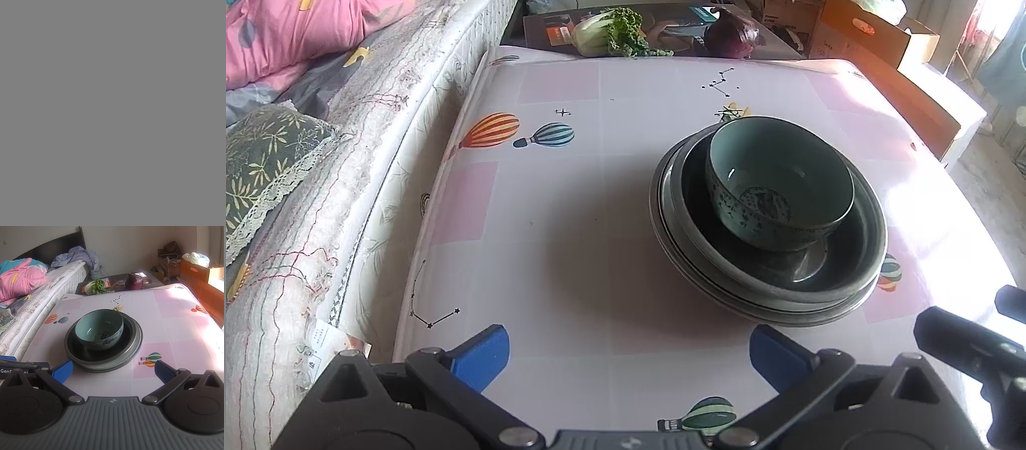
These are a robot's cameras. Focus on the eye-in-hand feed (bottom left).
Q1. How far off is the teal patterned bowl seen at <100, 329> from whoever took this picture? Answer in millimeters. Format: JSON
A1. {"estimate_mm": 343}

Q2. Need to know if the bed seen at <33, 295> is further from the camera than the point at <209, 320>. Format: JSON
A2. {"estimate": true}

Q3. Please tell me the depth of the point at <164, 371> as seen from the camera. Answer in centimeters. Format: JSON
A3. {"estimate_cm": 10.5}

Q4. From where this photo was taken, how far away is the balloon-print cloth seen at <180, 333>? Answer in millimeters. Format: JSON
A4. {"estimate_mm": 326}

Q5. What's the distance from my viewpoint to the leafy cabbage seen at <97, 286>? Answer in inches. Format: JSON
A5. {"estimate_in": 24.8}

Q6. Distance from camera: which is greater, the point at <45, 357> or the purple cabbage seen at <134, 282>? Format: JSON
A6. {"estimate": "purple cabbage seen at <134, 282>"}

